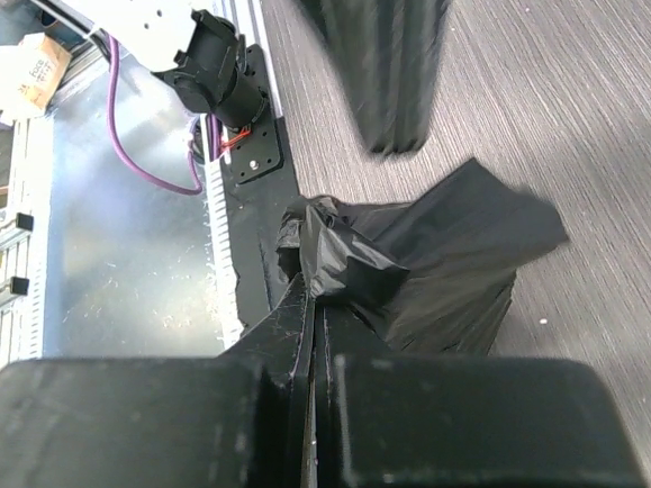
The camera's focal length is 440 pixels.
In this image, the depth of point <270, 88> is roughly 56.5 cm.
Judging by eye, point <636, 274> is 33.4 cm from the camera.
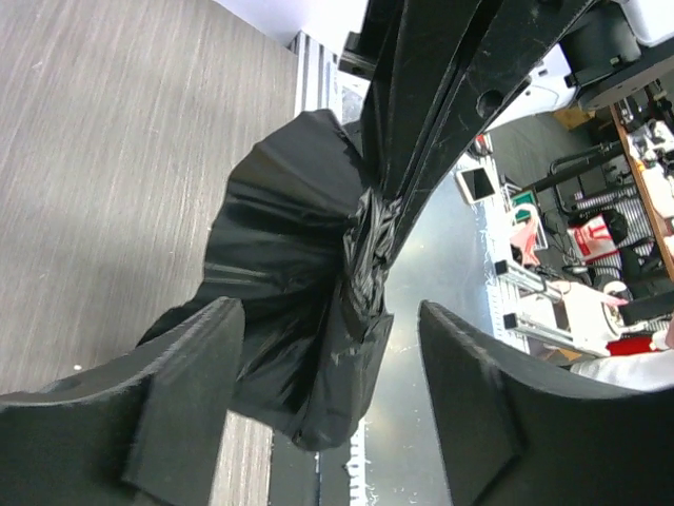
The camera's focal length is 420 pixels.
In this image, the depth of point <437, 153> is roughly 15.3 cm.
Judging by eye, point <94, 291> is 36.2 cm from the camera.
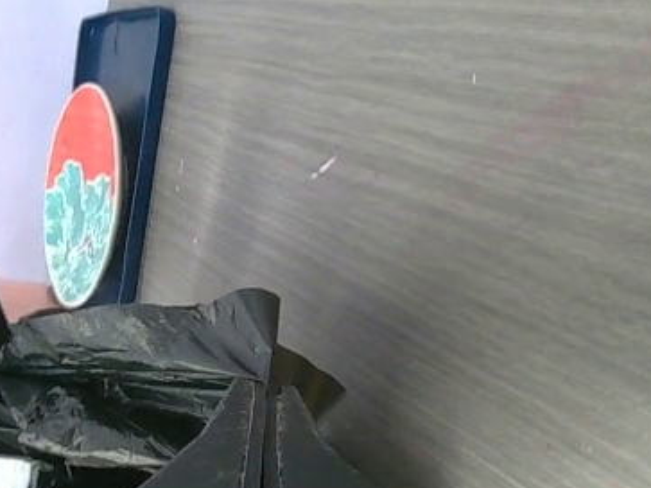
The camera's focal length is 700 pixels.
In this image, the depth of point <164, 259> is roughly 57.4 cm.
Judging by eye, point <357, 275> is 38.0 cm from the camera.
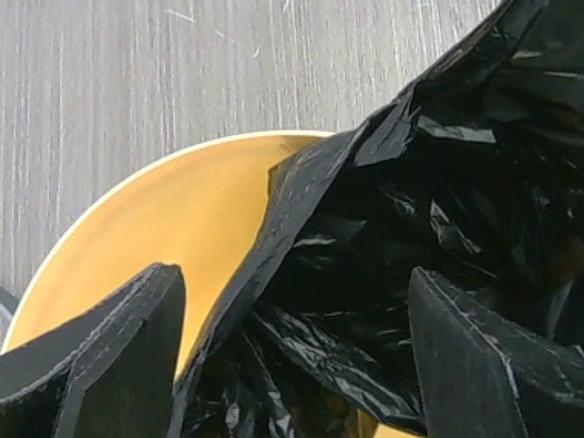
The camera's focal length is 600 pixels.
In this image, the depth of point <31, 22> is roughly 56.0 cm.
Judging by eye, point <292, 48> is 49.9 cm from the camera.
